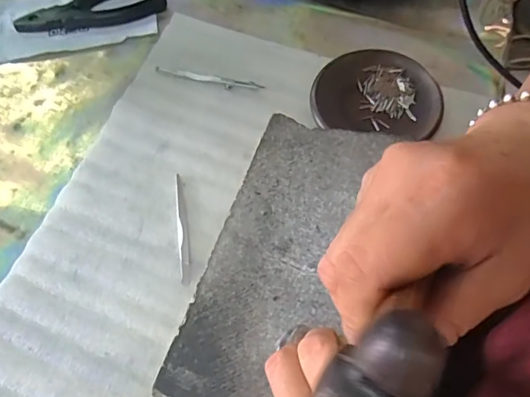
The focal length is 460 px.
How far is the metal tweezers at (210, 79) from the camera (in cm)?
45.1
